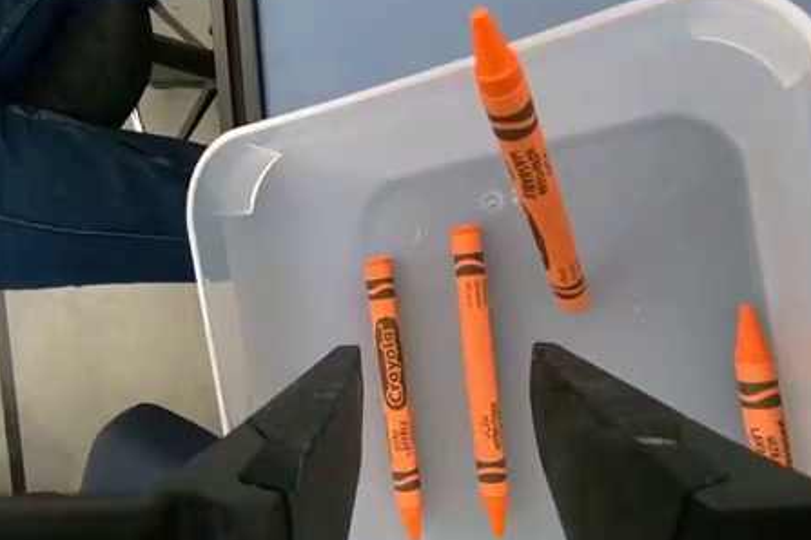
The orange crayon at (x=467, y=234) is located 66 mm from the end effector's fingertips.
